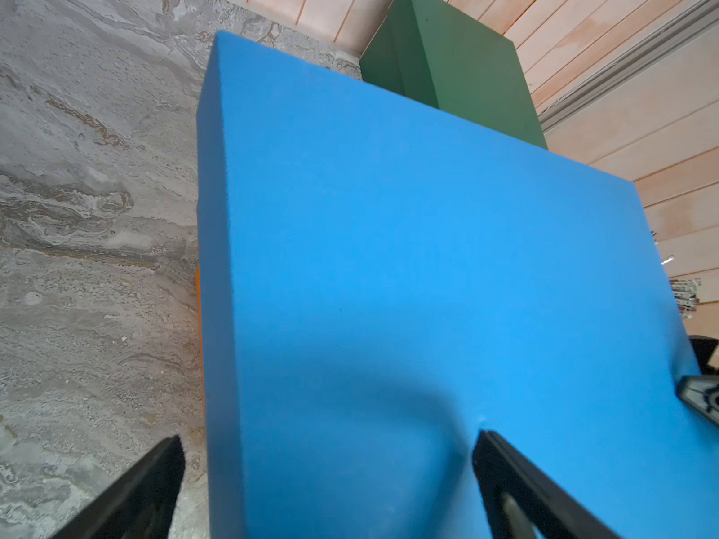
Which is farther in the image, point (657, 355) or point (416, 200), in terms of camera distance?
point (657, 355)

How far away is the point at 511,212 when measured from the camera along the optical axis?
15.9cm

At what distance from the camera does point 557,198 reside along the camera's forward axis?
19.3 cm

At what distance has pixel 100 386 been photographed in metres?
0.223

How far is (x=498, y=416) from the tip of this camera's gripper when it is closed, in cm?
5.8

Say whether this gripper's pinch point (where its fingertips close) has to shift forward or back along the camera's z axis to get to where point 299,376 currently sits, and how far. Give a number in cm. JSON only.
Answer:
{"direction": "back", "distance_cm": 2.0}

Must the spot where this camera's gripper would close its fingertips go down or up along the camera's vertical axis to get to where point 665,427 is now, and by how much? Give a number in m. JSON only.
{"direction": "down", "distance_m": 0.027}

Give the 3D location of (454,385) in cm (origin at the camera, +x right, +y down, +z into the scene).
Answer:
(3.0, 3.5, 10.0)

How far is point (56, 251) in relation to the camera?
0.228m

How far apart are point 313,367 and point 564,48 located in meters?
0.793

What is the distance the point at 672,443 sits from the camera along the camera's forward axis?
177 mm

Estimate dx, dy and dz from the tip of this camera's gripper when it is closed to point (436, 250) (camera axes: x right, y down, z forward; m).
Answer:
(0.038, -0.059, 0.025)

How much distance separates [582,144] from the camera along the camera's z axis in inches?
28.99

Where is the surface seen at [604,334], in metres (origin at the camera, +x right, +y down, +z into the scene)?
(0.126, 0.032, 0.171)

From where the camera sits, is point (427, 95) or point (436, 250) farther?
point (427, 95)

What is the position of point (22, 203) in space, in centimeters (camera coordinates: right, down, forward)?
(-27.9, -5.2, 22.3)

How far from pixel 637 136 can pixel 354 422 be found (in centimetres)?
85.5

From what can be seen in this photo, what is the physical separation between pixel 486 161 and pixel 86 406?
1.053ft

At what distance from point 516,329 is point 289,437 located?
0.101m

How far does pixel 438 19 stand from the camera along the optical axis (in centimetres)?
42.9

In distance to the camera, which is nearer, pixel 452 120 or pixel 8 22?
pixel 452 120

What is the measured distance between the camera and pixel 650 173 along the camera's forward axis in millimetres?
654

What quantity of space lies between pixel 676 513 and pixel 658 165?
27.75 inches

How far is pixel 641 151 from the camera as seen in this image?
0.663 m

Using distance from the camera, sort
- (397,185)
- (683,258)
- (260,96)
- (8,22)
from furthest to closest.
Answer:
(683,258), (8,22), (397,185), (260,96)

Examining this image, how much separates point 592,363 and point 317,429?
14.6cm

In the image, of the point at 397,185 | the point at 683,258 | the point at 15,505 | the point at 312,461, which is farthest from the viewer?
the point at 683,258
